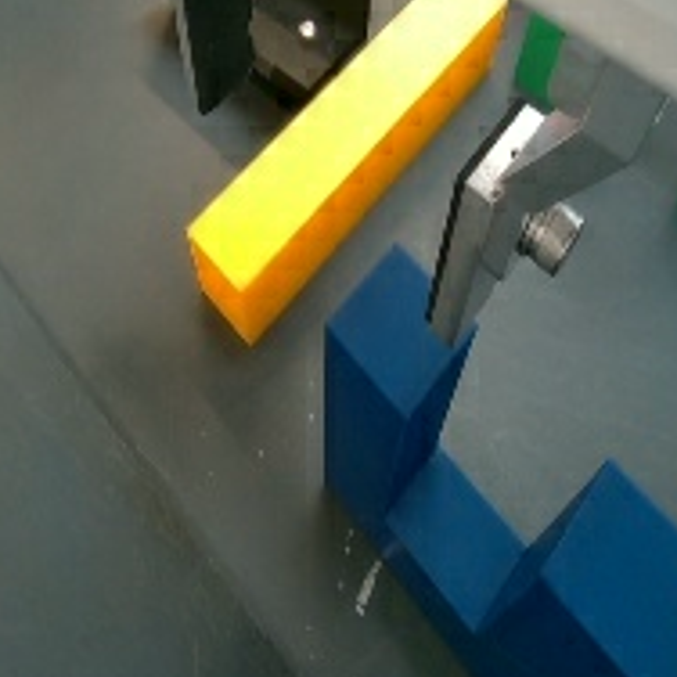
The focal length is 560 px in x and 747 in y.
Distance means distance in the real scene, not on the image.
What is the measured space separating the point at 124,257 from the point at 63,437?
0.089 meters

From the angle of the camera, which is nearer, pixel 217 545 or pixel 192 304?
pixel 217 545

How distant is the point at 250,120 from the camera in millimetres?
320

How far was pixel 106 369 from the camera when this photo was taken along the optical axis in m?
0.260

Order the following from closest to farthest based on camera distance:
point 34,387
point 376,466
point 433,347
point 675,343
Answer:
point 433,347 < point 376,466 < point 34,387 < point 675,343

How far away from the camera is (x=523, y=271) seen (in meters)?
0.284

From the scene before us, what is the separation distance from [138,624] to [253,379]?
98 mm

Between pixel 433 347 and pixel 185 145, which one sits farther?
pixel 185 145

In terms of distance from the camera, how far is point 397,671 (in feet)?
0.713

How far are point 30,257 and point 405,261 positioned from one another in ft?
0.715

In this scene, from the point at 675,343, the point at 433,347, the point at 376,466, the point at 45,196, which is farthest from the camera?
the point at 45,196

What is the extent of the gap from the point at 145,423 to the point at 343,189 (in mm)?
122

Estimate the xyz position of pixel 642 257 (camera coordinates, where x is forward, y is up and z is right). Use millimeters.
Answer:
(289, 31, 151)

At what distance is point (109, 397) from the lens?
255 mm

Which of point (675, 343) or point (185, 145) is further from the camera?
point (185, 145)

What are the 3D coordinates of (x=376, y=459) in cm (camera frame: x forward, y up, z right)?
(17.9, -2.8, 1.2)

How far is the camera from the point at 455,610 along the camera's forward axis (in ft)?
0.636

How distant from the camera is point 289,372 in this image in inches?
10.30

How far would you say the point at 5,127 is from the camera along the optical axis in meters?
0.317

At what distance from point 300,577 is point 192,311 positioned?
0.109 meters

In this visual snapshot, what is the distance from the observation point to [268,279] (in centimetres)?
24.6

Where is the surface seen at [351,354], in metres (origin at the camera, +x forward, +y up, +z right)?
(0.153, -0.003, 0.003)
